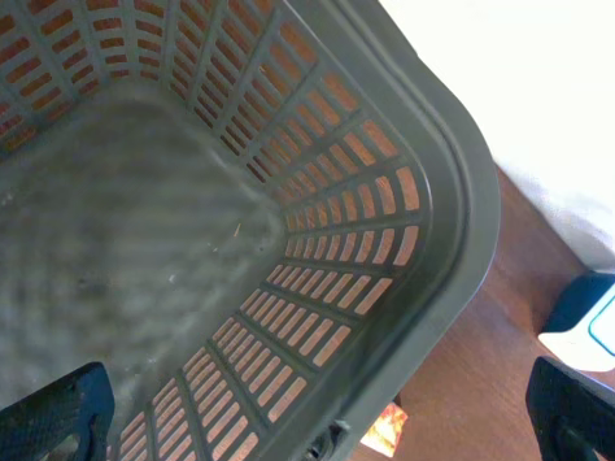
Find: distance between gripper tips and the basket at (205,203).
Around 34.9 cm, I'd say.
